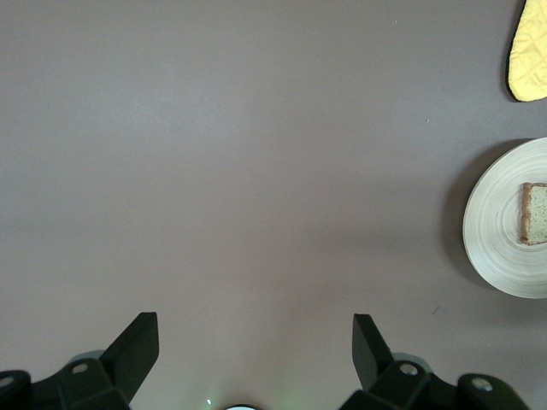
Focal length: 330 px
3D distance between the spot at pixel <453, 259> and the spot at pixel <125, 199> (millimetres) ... 654
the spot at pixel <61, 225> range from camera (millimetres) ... 653
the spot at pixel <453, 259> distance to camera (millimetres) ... 651
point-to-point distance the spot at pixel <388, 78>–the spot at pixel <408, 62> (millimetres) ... 44
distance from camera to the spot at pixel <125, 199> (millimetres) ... 640
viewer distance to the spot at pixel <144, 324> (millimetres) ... 137
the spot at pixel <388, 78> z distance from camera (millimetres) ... 589
